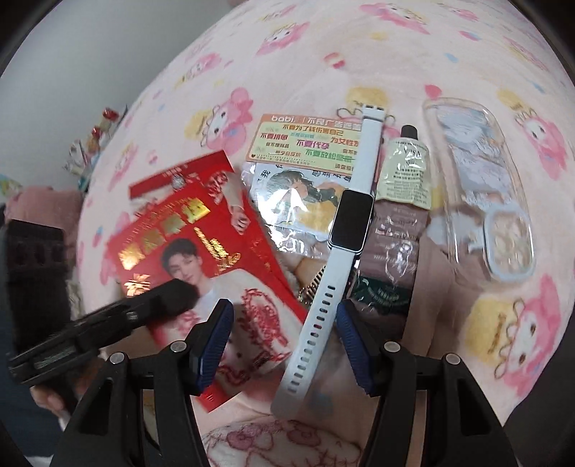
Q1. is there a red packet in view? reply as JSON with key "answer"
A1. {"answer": "yes"}

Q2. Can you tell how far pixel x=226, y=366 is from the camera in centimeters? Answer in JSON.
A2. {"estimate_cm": 11.4}

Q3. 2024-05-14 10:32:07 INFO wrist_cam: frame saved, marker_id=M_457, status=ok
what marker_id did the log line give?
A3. marker_id is M_457

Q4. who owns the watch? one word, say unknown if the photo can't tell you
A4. Unknown

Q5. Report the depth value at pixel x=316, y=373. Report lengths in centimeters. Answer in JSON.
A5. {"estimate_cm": 11.9}

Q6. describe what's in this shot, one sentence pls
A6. Black gripper fingers reach over a pile of items on a pink-and-white cartoon-print cloth, including a red packet with a person pictured on it, a white-strapped watch with a black face, and a clear plastic piece.

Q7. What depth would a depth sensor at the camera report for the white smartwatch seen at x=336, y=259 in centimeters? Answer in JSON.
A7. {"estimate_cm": 12.7}

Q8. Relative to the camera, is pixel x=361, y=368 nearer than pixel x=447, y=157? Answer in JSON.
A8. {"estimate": true}

